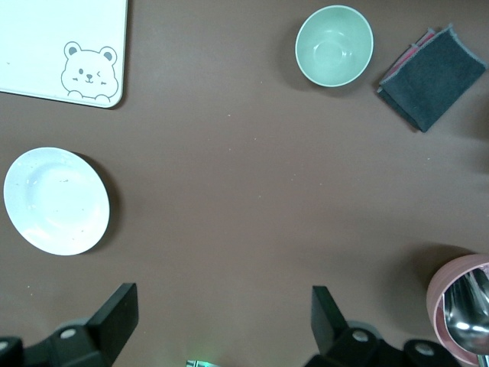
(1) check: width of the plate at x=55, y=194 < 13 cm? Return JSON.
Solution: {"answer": false}
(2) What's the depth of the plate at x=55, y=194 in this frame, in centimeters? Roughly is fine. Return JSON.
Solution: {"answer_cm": 61}
